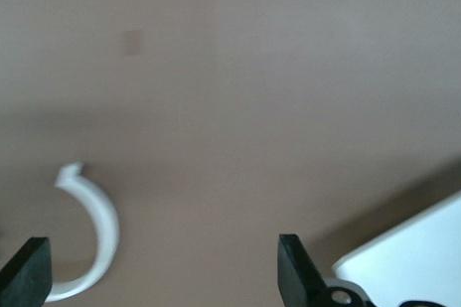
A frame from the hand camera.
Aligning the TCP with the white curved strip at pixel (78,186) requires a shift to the left.
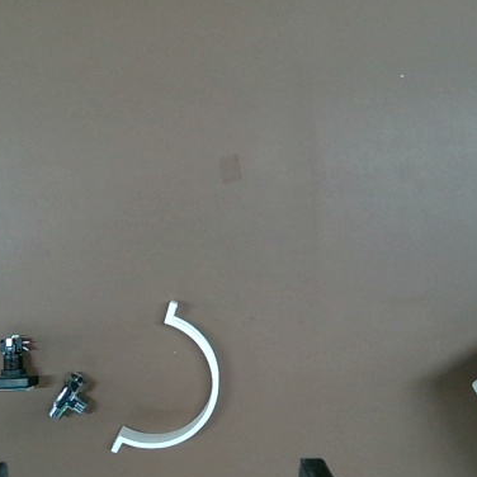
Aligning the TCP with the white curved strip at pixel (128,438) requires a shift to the left.
